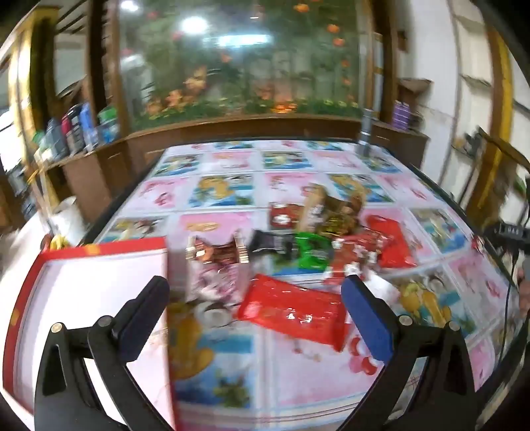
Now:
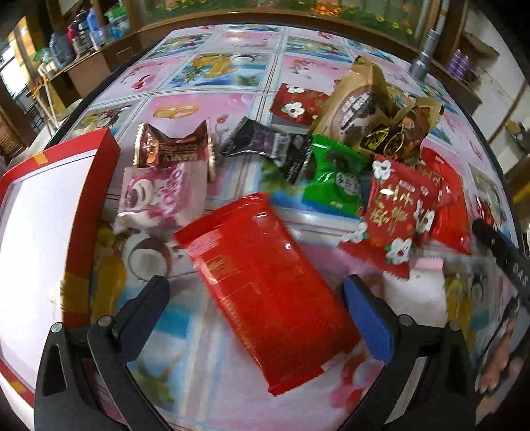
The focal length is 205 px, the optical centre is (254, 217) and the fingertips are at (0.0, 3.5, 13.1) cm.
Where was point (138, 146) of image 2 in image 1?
[191, 250]
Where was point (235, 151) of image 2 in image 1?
[253, 250]
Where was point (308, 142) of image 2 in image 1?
[295, 237]
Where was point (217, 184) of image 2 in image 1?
[250, 269]
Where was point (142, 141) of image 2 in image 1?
[193, 247]
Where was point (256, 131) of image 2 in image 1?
[262, 236]
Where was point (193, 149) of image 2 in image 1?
[230, 251]
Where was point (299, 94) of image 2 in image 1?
[282, 208]
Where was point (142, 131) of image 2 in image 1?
[192, 241]
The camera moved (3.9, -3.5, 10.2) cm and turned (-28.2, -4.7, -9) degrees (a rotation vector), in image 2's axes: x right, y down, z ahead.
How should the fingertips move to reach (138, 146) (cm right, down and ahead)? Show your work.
Same point in image 1: (191, 250)
Lens distortion: too large to triangulate
Estimated depth: about 13.6 cm
Right of the camera: about -9.2 cm
Down from the camera: about -5.6 cm
Offset = (right, down, depth) - fingertips = (-9.2, -5.6, 13.6) - (0.0, 3.5, 13.1) = (-9.2, -9.1, 0.5) cm
Between the fingers? no
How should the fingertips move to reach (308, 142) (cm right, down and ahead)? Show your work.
Same point in image 1: (295, 237)
Lens distortion: too large to triangulate
Estimated depth: about 13.9 cm
Right of the camera: about 4.0 cm
Down from the camera: about -5.5 cm
Offset = (right, down, depth) - fingertips = (4.0, -5.5, 13.9) - (0.0, 3.5, 13.1) = (4.0, -9.0, 0.8) cm
Between the fingers? no
